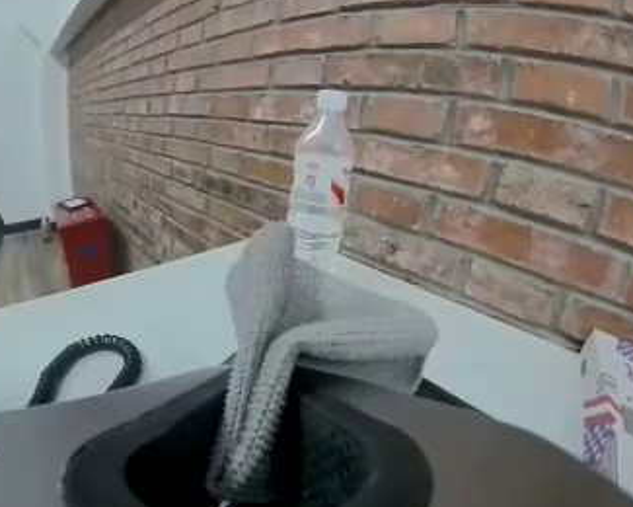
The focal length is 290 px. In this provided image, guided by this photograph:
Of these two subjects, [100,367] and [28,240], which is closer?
[100,367]

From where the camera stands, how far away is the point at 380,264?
0.436 meters

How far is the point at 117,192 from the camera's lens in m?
1.055

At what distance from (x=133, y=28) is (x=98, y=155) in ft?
2.326

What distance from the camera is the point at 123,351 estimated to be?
200 mm

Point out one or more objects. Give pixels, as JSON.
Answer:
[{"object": "cloth", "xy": [302, 330]}]

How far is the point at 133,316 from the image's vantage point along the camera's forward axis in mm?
253

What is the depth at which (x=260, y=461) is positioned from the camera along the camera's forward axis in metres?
0.072

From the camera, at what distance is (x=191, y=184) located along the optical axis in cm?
67.9

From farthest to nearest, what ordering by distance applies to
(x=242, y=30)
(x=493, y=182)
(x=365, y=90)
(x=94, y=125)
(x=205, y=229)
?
(x=94, y=125)
(x=205, y=229)
(x=242, y=30)
(x=365, y=90)
(x=493, y=182)

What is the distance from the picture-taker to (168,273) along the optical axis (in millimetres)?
335

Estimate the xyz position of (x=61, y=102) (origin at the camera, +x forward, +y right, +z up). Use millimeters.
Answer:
(1489, -1855, 1106)

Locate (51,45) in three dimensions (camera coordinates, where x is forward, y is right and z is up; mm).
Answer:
(1132, -1658, 1333)

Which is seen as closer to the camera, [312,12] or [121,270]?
[312,12]

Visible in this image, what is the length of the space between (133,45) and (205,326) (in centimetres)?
104.4

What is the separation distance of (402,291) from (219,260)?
25.0 cm

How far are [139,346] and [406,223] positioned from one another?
0.346 metres

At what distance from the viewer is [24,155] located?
145.4 cm
